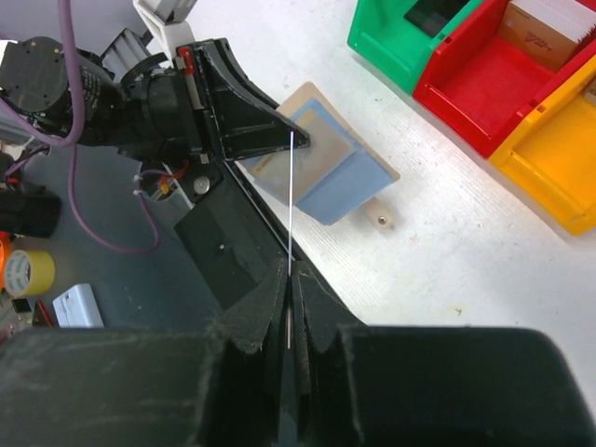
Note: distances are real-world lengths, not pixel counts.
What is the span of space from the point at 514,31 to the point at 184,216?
0.52 m

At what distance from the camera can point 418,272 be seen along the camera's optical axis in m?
0.46

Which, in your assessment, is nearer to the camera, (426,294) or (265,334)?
(265,334)

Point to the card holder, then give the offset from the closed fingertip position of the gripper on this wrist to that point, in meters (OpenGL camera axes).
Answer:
(327,169), offset (0.034, 0.070, -0.213)

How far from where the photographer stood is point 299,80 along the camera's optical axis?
548mm

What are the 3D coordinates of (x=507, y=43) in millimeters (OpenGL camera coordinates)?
(257, 218, -441)

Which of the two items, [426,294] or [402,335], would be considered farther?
[426,294]

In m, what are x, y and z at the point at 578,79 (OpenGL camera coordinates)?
(0.269, 0.135, -0.345)

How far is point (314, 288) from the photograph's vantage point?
4.29 inches

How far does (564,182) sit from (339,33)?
35.3 centimetres

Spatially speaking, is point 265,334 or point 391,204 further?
point 391,204

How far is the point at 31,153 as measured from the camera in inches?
28.83

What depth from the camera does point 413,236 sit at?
46.4 centimetres

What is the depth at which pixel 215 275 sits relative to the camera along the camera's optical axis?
567 mm

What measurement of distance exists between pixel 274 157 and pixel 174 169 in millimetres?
313

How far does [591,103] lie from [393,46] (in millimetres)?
242

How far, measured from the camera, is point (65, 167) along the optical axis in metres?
0.72

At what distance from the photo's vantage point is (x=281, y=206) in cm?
53.8
